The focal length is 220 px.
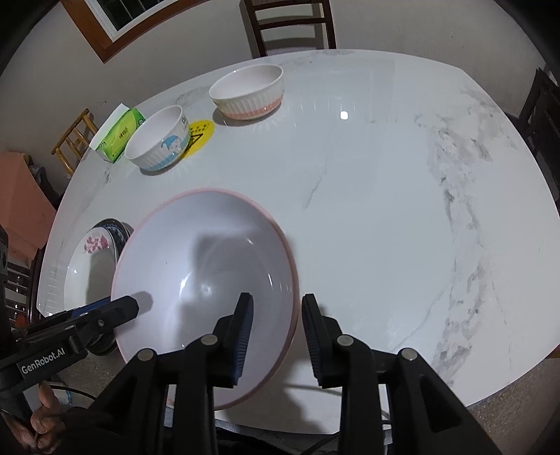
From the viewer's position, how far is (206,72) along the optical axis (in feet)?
2.751

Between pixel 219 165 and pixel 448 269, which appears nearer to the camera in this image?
pixel 448 269

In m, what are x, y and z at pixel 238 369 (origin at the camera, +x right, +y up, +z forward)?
(-0.014, -0.046, 0.068)

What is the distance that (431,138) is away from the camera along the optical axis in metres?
0.214

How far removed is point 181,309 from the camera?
6.93 inches

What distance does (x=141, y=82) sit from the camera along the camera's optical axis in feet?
2.611

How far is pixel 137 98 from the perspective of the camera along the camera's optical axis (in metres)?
0.880

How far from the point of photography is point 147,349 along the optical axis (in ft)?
0.211

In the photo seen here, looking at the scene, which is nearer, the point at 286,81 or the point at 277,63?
the point at 286,81

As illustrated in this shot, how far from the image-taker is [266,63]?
0.384 meters

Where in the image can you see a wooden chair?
[291, 22]

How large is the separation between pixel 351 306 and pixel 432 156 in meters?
0.216

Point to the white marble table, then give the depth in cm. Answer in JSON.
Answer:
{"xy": [385, 174], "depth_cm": 21.1}

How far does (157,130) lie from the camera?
0.969 feet

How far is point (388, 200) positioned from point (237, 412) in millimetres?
262

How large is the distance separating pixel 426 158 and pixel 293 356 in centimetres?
27.0

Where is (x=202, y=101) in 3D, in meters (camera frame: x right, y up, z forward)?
(-0.156, 0.299, 0.366)

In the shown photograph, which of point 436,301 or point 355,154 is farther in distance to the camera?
point 355,154

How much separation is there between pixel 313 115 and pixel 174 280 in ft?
0.909
